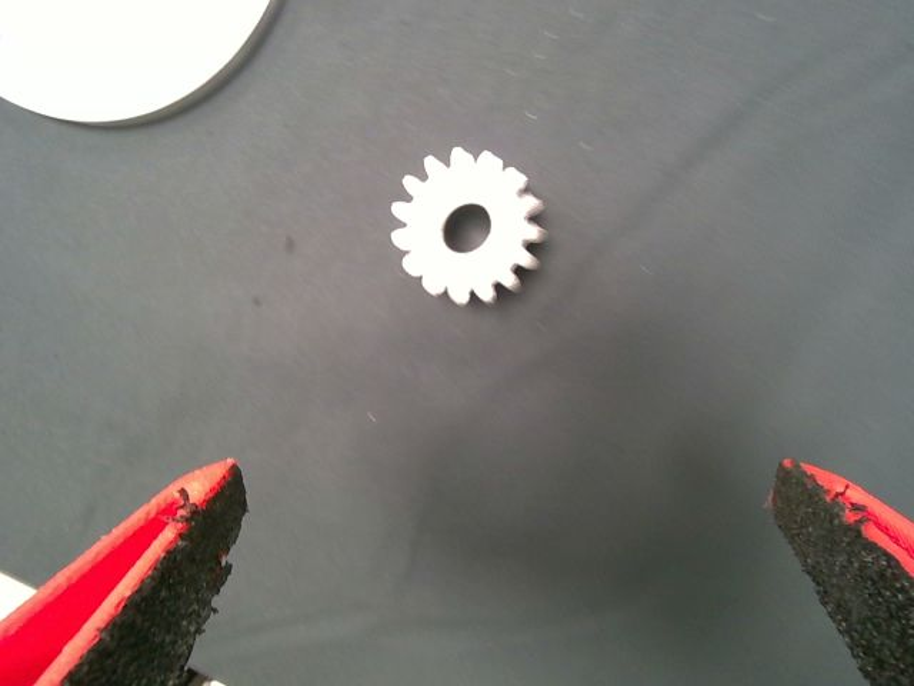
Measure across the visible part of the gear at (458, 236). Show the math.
Real size ≈ 3.9 cm
Edges: (420, 278), (518, 172)
Apparent size = √((518 - 420)² + (278 - 172)²) = 144 px
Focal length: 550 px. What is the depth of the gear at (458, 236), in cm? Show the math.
Depth = focal length × real size / apparent size = 550 × 3.9 / 144 = 14.9 cm
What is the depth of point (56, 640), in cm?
6.1
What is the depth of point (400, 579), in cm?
19.9
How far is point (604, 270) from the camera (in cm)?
17.3
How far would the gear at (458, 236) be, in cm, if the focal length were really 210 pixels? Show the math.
Depth = focal length × real size / apparent size = 210 × 3.9 / 144 = 5.7 cm
